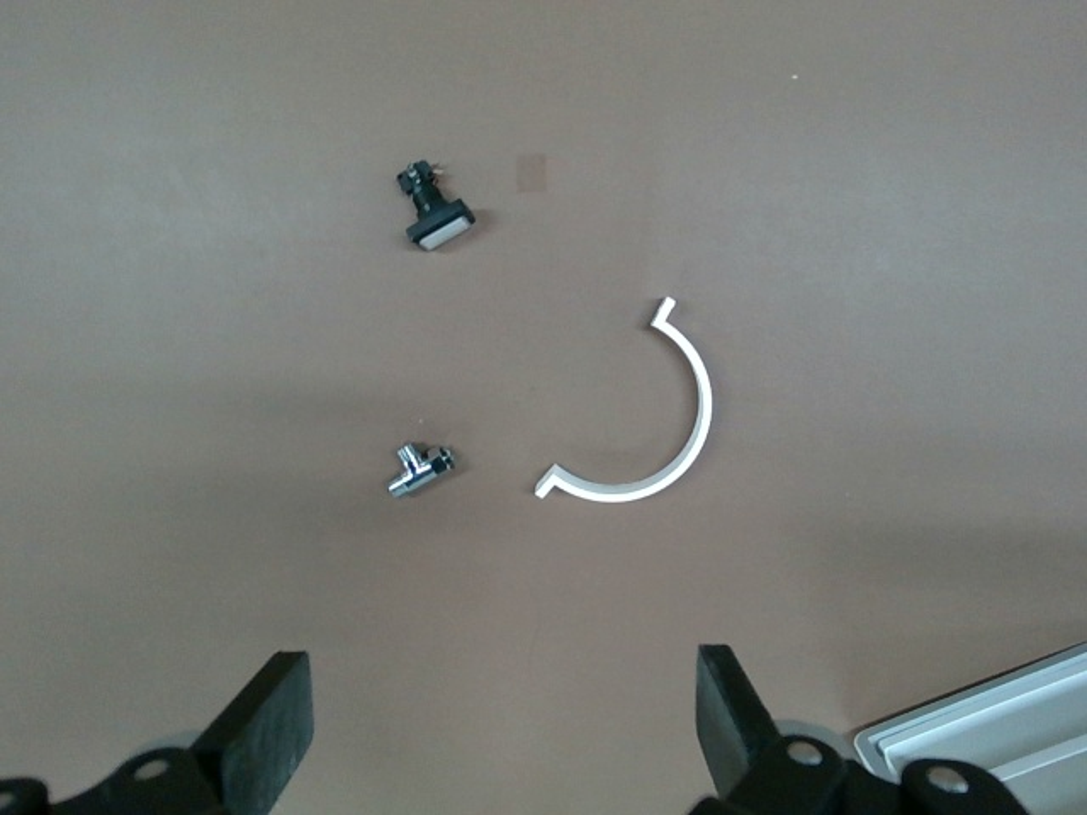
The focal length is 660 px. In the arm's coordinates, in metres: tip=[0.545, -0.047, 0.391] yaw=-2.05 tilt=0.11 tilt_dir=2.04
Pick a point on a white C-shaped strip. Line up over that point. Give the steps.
White C-shaped strip: at (613, 493)
Going straight down, the gripper lands at: (566, 406)
Error right in the image ≈ 0.039 m
Error up in the image ≈ -0.071 m
Image right, in the arm's axes = (cos(yaw), sin(yaw)) = (cos(-2.05), sin(-2.05)) = (-0.461, -0.887)
Image up, in the arm's axes = (-sin(yaw), cos(yaw)) = (0.887, -0.461)
Move = error right * image right + error up * image up = 0.039 * (-0.461, -0.887) + (-0.071) * (0.887, -0.461) = (-0.081, -0.002) m
New position = tip + move = (0.545, -0.047) + (-0.081, -0.002) = (0.464, -0.049) m
Length of the move = sqrt((-0.081)^2 + (-0.002)^2) = 0.081 m
Lined up already (within 0.02 m)? 0.081 >= 0.02, so no
